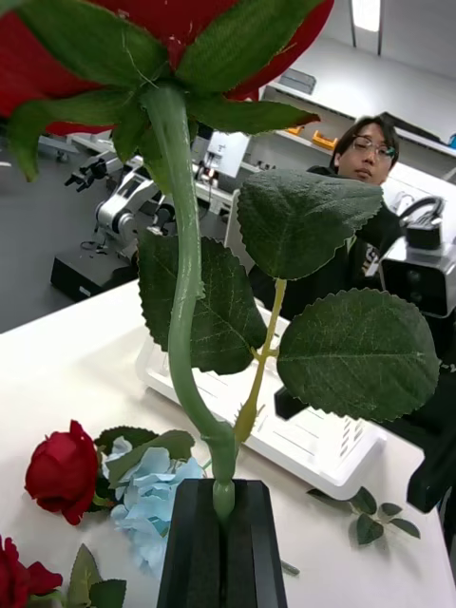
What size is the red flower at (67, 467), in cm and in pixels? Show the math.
Physical size ~ 8.2 cm
Opposite edges: (45, 509), (86, 433)
Size in pixels = sqrt((86 - 45)**2 + (509 - 433)**2) = 86 px
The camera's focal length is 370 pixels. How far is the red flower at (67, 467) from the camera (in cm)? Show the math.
Distance from the camera = focal length * physical size / size in pixels = 370 * 8.2 / 86 = 35.3 cm
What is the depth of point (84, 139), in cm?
595.1
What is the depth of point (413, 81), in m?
4.669
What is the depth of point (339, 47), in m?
4.805
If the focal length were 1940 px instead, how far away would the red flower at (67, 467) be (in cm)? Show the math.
Distance from the camera = focal length * physical size / size in pixels = 1940 * 8.2 / 86 = 185.0 cm
